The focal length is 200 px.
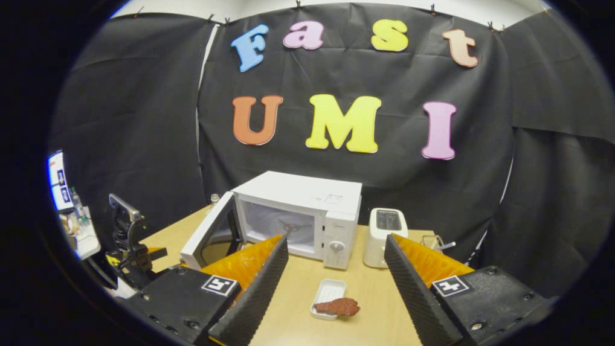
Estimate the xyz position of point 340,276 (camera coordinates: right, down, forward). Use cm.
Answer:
(9.4, 38.3, 53.7)

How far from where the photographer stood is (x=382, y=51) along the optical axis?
73.0 centimetres

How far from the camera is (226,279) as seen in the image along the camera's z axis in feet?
0.249

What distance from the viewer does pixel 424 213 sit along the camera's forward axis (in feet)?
2.707

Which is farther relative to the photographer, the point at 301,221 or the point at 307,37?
the point at 307,37

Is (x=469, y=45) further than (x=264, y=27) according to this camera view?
No

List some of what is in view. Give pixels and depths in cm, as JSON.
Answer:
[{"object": "microwave", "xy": [310, 207], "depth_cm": 53.8}, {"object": "toaster", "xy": [388, 228], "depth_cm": 55.4}, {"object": "food", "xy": [338, 306], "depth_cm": 37.1}]

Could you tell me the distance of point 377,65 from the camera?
2.515 feet

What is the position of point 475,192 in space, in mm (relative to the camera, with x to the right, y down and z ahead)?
(830, 126, 690)

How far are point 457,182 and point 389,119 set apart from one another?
0.490 meters

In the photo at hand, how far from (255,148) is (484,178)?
1.229 m

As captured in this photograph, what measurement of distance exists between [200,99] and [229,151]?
464 mm

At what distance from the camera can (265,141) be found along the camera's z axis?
3.316 feet

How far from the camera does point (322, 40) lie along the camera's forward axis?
32.09 inches

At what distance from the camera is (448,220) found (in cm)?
77.9

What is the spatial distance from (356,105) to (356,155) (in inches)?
11.15

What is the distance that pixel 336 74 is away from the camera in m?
0.856
